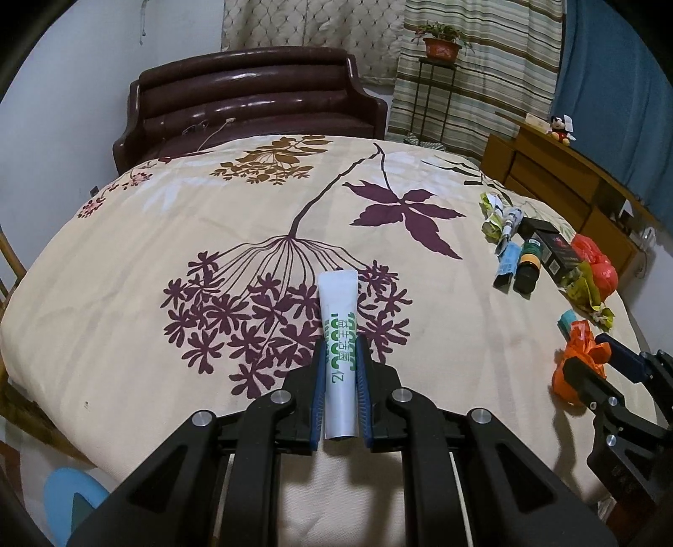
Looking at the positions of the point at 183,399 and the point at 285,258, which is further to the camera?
the point at 285,258

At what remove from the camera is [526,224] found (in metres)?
0.23

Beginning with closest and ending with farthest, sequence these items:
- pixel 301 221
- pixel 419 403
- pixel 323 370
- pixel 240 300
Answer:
pixel 419 403, pixel 323 370, pixel 240 300, pixel 301 221

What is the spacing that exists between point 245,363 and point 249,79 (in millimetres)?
2188

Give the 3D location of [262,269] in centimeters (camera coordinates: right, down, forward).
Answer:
(-5.4, -0.9, 17.5)

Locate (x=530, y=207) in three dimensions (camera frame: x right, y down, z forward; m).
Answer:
(0.299, -0.119, 0.314)

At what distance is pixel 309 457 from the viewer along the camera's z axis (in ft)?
0.32

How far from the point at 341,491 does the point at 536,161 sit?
175.0 centimetres

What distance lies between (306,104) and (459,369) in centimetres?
215.2

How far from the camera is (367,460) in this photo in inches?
3.85

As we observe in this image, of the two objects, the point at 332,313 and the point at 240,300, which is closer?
the point at 332,313

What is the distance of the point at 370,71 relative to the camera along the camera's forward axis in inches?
69.00

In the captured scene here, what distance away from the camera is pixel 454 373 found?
5.19 inches

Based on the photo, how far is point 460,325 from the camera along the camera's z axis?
156mm

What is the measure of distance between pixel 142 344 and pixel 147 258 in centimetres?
8.8

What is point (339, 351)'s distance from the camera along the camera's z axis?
0.11 meters

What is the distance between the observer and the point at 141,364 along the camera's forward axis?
116mm

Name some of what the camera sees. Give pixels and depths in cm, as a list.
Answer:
- floral tablecloth (168, 219): 21.3 cm
